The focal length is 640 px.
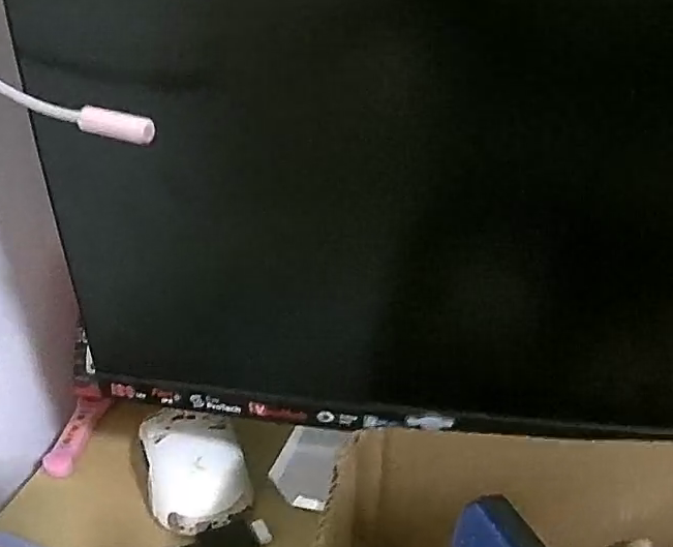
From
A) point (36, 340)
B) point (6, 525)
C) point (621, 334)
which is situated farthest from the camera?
point (36, 340)

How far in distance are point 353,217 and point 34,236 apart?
0.29 meters

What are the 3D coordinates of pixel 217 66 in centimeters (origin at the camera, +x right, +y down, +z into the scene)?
(-4.1, -7.7, 22.5)

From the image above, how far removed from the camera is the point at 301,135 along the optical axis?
234 millimetres

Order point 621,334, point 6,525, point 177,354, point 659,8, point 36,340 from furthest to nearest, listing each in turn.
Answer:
point 36,340
point 6,525
point 177,354
point 621,334
point 659,8

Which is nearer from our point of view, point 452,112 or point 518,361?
point 452,112

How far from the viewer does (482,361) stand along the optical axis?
0.880ft

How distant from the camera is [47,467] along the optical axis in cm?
38.2

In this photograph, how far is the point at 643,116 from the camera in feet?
0.67

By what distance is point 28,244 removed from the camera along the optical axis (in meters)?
0.42

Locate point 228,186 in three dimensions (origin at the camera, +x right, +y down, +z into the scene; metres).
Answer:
(-0.042, -0.035, 0.250)

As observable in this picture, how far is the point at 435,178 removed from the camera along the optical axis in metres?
0.23

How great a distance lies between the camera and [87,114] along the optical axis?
206 millimetres

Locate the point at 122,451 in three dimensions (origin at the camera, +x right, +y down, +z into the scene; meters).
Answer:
(-0.146, 0.124, 0.413)

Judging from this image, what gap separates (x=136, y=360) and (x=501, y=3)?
23.2cm

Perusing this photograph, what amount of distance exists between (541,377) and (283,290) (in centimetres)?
11.8

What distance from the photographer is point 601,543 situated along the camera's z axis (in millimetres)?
280

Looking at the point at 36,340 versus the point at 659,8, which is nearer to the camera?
the point at 659,8

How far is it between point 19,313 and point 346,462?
27.9 centimetres

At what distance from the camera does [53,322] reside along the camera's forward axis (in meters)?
0.45

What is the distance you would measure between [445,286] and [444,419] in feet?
0.22

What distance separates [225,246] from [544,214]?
129 mm

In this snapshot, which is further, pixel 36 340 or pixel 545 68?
pixel 36 340
